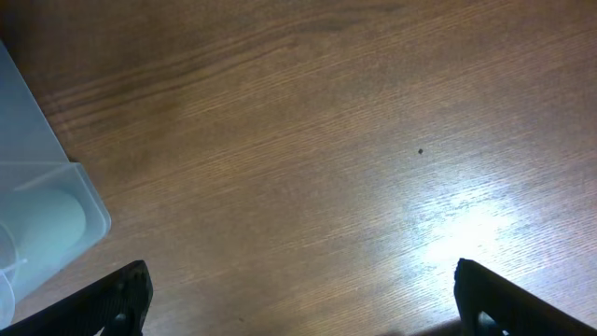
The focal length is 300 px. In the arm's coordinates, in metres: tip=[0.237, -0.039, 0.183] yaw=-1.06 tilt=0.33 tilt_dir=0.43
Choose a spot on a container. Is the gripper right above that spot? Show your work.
Container: pixel (37, 196)
Going straight down, the gripper lands at: (291, 184)
Gap right in the picture ~ -0.231 m
Gap up in the picture ~ -0.009 m
Picture right, in the arm's axes = (cos(yaw), sin(yaw)) = (cos(-1.06), sin(-1.06)) = (0.489, -0.872)
Picture up, in the arm's axes = (-sin(yaw), cos(yaw)) = (0.872, 0.489)
Move = gap right * picture right + gap up * picture up = -0.231 * (0.489, -0.872) + (-0.009) * (0.872, 0.489) = (-0.121, 0.197) m
Target = tip + move = (0.237, -0.039) + (-0.121, 0.197) = (0.116, 0.158) m
Length of the move = sqrt((-0.121)**2 + 0.197**2) = 0.231 m
Lined up (within 0.02 m)? 0.231 >= 0.02, so no
